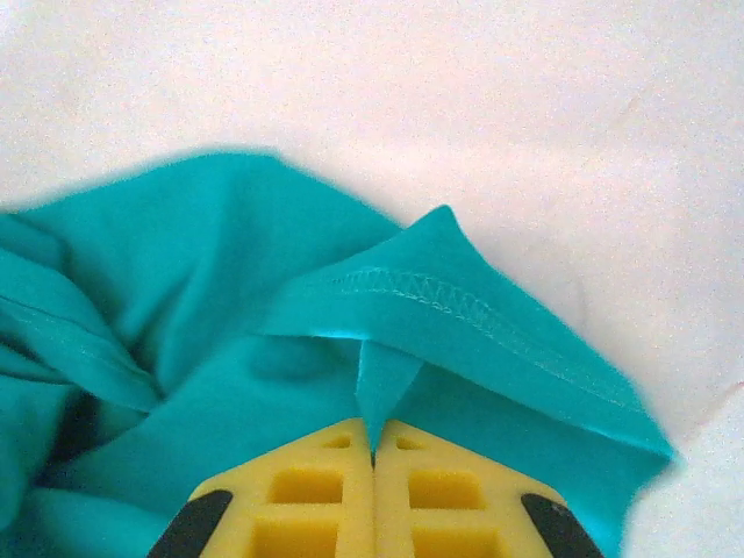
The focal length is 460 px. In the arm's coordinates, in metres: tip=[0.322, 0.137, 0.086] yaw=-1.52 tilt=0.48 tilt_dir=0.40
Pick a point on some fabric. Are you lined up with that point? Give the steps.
Fabric: pixel (205, 308)
Going straight down, the gripper lands at: (400, 388)
Offset right in the image ≈ -0.072 m
Offset up in the image ≈ 0.021 m
Image right, in the arm's axes = (cos(yaw), sin(yaw)) = (cos(-1.52), sin(-1.52)) = (0.051, -0.999)
Image up, in the arm's axes = (-sin(yaw), cos(yaw)) = (0.999, 0.051)
Move = offset right * image right + offset up * image up = -0.072 * (0.051, -0.999) + 0.021 * (0.999, 0.051) = (0.017, 0.073) m
Goal = tip + move = (0.322, 0.137) + (0.017, 0.073) = (0.339, 0.210) m
Distance to move = sqrt(0.017^2 + 0.073^2) = 0.075 m
Lined up (within 0.02 m)? 0.075 >= 0.02, so no
